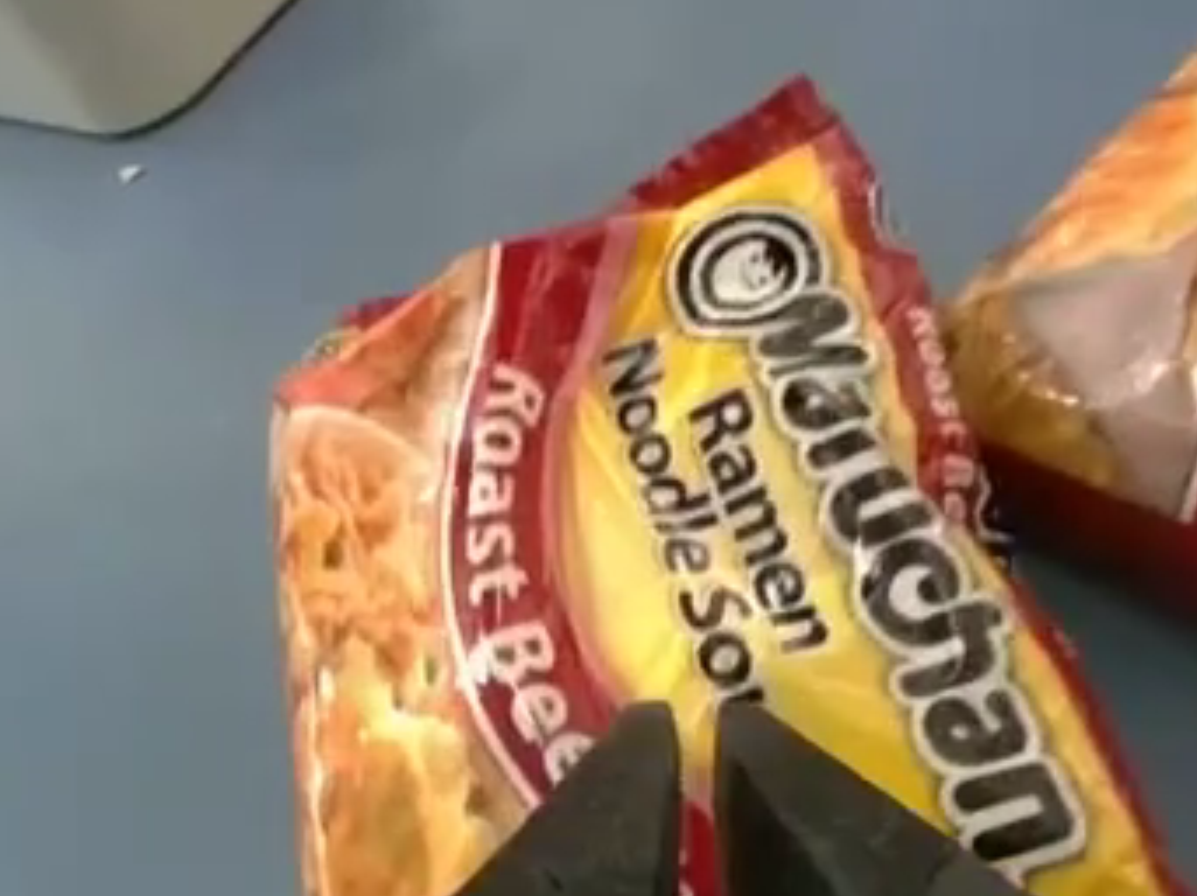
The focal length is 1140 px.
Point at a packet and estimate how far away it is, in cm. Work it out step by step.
Position in the image: (607, 439)
Endpoints: (307, 868), (983, 546)
Span in the image = √((983 - 307)² + (868 - 546)²) = 749 px
True span ≈ 8.7 cm
Distance = focal length · true span / span in the image = 1140 · 8.7 / 749 = 13.2 cm
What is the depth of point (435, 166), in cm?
27.6
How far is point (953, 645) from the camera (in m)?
0.120
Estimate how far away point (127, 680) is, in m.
0.214
